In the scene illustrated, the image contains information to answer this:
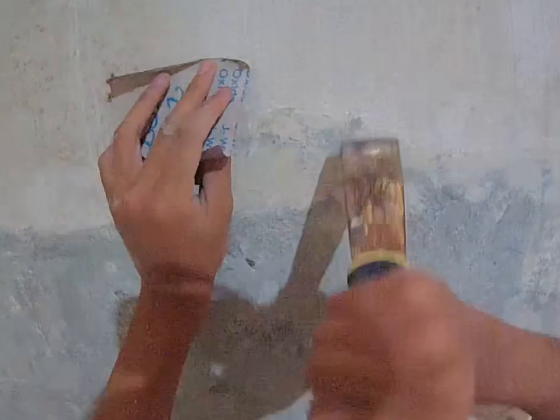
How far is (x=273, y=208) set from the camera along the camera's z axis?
26.2cm

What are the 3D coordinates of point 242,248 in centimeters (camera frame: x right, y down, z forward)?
(-2.8, 2.8, 27.1)

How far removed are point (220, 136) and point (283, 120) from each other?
46mm

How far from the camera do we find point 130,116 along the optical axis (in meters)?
0.213

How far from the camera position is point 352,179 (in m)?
0.211

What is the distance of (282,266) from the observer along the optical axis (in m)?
0.274

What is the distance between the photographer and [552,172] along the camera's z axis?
244 mm

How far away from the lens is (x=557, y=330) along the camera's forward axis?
0.950 feet

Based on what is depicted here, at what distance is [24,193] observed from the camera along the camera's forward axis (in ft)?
0.854

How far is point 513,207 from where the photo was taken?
25.5 cm

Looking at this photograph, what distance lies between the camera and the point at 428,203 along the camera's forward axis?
10.12 inches

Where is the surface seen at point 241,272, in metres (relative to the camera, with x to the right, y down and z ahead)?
(-0.029, 0.047, 0.276)

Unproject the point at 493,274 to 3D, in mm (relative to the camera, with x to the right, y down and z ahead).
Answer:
(185, 50, 273)
